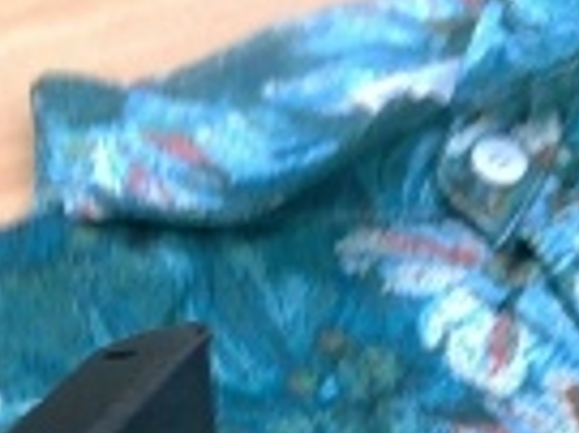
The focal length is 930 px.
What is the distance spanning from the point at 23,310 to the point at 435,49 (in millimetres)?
121

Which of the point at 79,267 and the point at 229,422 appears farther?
the point at 79,267

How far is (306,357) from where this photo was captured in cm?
17.5

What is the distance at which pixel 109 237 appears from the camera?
0.187m

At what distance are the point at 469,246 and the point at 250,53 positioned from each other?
81mm

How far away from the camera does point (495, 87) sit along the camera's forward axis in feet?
0.678

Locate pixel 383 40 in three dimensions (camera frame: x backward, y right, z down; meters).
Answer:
(-0.243, 0.025, -0.044)

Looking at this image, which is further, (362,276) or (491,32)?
(491,32)

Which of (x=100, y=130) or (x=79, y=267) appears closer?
(x=79, y=267)

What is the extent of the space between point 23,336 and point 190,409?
91 mm

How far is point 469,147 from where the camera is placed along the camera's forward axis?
0.675 feet

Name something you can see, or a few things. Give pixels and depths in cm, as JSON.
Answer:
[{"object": "shirt", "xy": [491, 349], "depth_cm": 17.6}]

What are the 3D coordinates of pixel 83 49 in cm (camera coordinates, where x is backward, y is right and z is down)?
(-25.2, -5.0, -4.1)

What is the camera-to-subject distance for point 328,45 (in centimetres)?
24.1

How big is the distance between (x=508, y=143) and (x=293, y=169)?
49 mm

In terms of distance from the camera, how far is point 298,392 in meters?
0.168

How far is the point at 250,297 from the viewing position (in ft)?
0.619

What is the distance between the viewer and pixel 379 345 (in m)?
0.173
